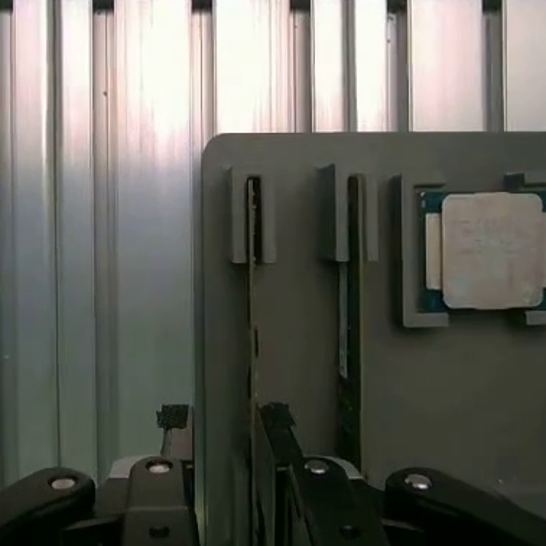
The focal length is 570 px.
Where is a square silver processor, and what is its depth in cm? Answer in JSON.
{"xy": [499, 233], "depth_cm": 21.0}
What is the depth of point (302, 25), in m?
0.237
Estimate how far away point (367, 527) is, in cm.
8.3
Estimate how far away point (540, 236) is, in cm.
21.1
